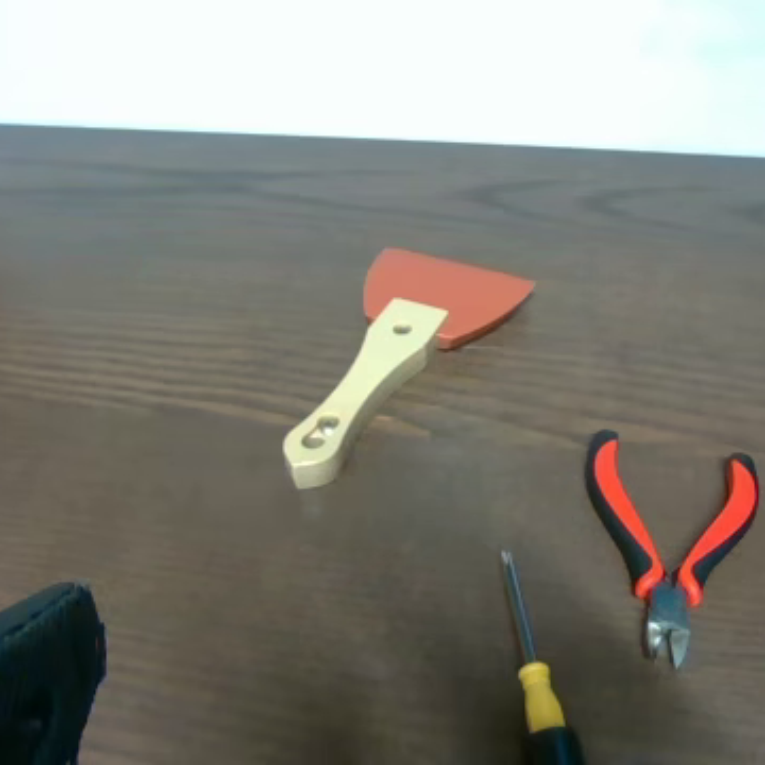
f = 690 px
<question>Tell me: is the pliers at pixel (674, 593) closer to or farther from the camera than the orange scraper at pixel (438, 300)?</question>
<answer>Closer</answer>
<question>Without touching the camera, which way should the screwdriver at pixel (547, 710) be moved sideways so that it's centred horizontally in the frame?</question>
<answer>Left</answer>
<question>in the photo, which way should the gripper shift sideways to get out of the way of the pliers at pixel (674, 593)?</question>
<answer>Left</answer>
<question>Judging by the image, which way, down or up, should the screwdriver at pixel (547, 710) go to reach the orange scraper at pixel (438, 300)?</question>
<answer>Up</answer>
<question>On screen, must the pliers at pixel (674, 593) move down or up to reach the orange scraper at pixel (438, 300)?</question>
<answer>Up</answer>
